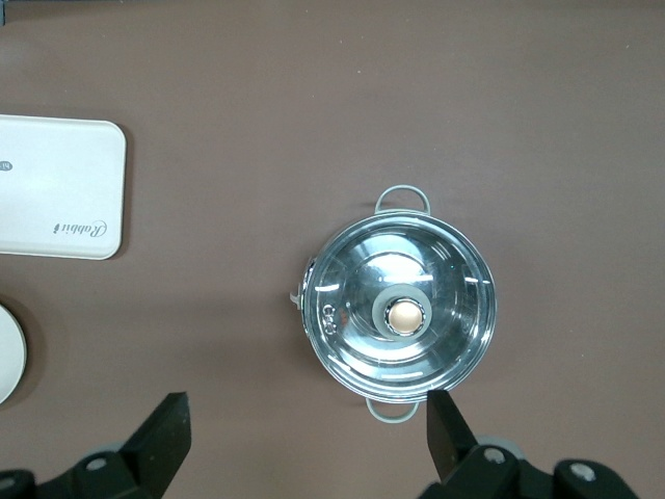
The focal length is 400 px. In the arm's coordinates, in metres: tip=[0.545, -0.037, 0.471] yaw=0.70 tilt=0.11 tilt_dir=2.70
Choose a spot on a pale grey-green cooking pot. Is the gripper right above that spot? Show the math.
Pale grey-green cooking pot: pixel (397, 312)
Going straight down, the gripper lands at: (338, 290)
Gap right in the picture ≈ 0.069 m
Gap up in the picture ≈ -0.014 m
Picture right, in the arm's axes = (cos(yaw), sin(yaw)) = (cos(0.70), sin(0.70)) = (0.765, 0.644)
Picture up, in the arm's axes = (-sin(yaw), cos(yaw)) = (-0.644, 0.765)
Move = gap right × picture right + gap up × picture up = 0.069 × (0.765, 0.644) + (-0.014) × (-0.644, 0.765) = (0.062, 0.034) m
Goal = tip + move = (0.545, -0.037) + (0.062, 0.034) = (0.607, -0.003) m
Distance to move = √(0.062² + 0.034²) = 0.071 m
Lined up (within 0.02 m)? 0.071 ≥ 0.02, so no
